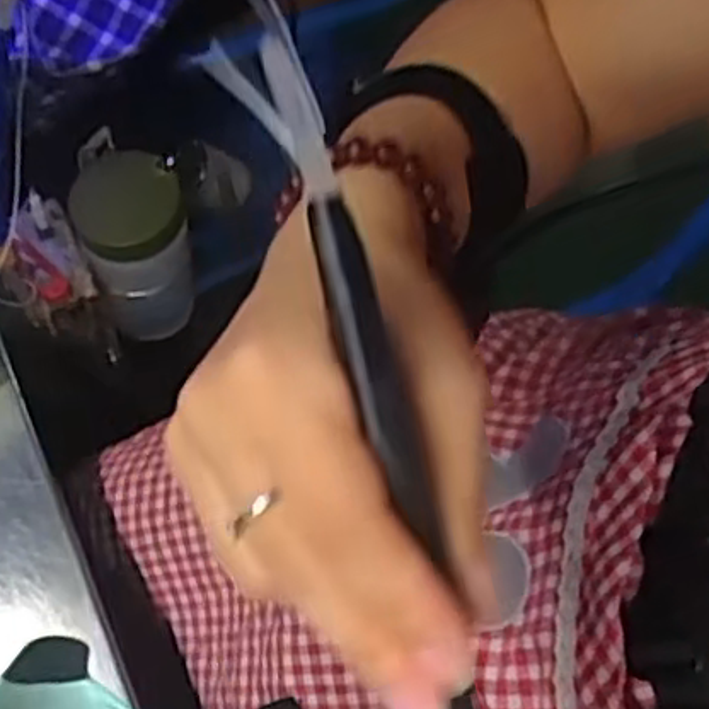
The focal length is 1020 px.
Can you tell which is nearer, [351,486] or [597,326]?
[351,486]

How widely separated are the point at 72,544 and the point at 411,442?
366mm

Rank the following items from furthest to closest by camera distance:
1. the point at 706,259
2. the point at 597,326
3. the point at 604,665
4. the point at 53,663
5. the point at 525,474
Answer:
1. the point at 706,259
2. the point at 597,326
3. the point at 525,474
4. the point at 604,665
5. the point at 53,663

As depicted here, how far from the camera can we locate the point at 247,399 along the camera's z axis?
213 mm

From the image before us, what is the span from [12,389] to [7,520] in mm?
92

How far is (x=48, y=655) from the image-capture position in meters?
0.25

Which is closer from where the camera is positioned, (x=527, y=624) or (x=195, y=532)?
(x=527, y=624)

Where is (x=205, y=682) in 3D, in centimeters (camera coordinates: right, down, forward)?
(-8.8, 19.5, 58.5)

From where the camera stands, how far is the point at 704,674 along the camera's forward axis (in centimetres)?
33.9

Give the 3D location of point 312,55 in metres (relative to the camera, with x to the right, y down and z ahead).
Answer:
(-0.044, -0.299, 1.064)

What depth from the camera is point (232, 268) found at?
1339 millimetres

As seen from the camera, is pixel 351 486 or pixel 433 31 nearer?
pixel 351 486

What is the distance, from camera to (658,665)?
13.97 inches

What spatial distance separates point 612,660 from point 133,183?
44.9cm

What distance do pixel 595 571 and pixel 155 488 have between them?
1.006ft

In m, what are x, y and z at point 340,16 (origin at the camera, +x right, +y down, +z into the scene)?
(-0.017, -0.331, 1.048)

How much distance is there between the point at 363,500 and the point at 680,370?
25.9 cm

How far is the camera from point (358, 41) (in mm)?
1084

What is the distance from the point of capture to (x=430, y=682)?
207mm

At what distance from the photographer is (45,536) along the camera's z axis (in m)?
0.53

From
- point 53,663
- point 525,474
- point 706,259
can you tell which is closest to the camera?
point 53,663

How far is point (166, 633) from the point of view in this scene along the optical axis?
0.60 meters

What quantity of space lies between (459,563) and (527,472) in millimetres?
243
